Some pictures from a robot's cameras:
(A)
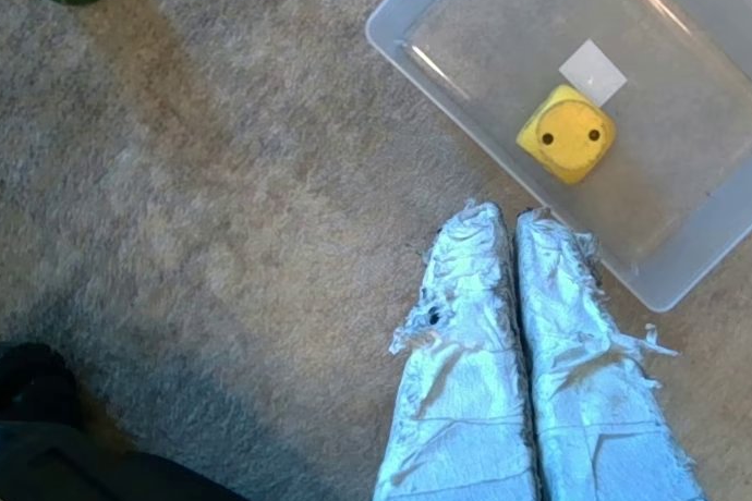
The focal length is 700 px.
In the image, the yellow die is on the right.
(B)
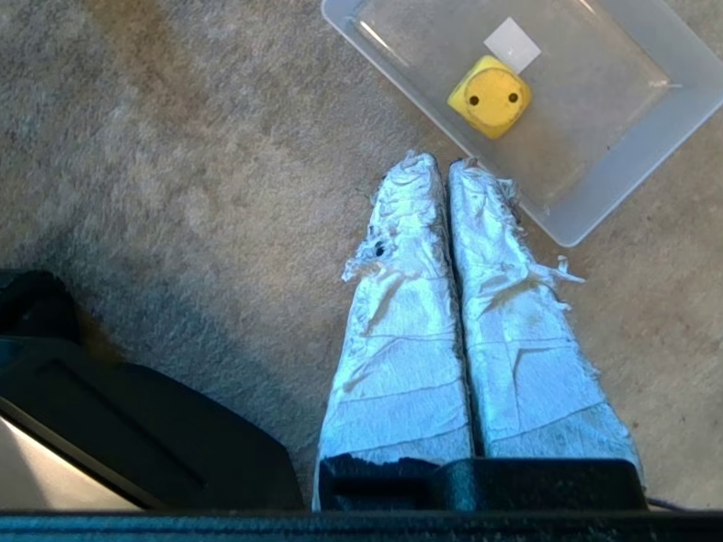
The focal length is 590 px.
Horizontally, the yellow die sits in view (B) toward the right.
